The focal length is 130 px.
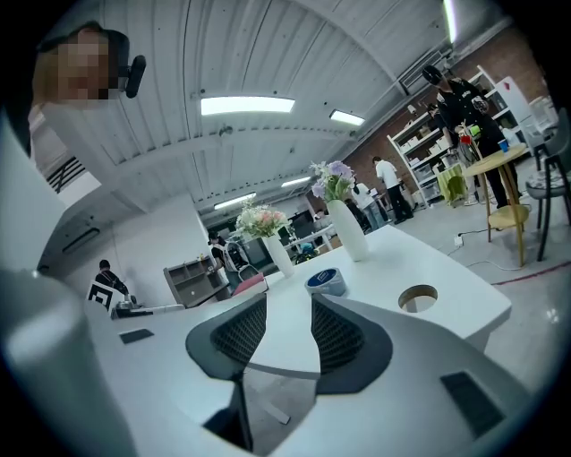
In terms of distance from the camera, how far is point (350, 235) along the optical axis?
0.39m

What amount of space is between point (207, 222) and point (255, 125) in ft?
10.53

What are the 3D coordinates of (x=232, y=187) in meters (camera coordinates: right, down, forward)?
(-1.495, -1.143, 3.573)

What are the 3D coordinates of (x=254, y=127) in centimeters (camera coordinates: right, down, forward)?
(-54.9, -178.6, 204.6)

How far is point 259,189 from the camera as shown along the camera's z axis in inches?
161.89

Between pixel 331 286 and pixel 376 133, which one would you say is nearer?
pixel 331 286

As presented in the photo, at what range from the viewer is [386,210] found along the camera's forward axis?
363.3cm

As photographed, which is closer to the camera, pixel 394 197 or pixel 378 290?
pixel 378 290

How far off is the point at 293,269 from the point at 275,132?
2.66 meters

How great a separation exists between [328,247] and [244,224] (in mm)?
2050

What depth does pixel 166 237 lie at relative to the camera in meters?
2.23

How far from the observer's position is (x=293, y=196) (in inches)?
203.72

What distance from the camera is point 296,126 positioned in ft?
8.10

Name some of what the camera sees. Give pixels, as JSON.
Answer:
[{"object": "tape", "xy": [327, 280]}]

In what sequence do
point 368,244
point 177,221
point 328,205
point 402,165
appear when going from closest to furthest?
point 328,205 → point 368,244 → point 177,221 → point 402,165

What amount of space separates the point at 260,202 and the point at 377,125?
4435 millimetres

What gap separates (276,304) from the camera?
0.39 metres

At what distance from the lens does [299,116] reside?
2214 mm
